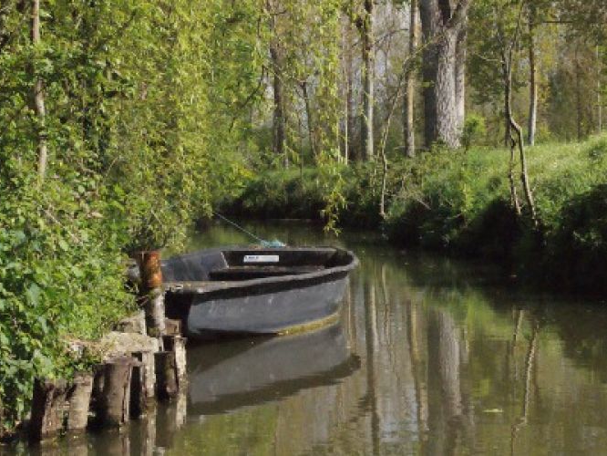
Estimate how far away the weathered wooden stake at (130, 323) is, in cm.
1144.5
